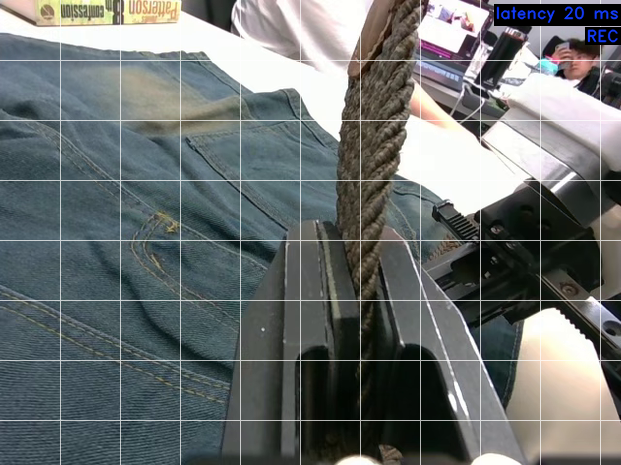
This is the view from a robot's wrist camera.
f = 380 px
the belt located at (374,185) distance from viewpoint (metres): 0.07
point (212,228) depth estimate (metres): 0.24
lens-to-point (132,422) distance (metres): 0.14
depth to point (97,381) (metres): 0.15
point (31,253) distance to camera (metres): 0.19
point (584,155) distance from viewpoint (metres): 0.12
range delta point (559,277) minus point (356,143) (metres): 0.07
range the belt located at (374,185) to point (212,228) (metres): 0.19
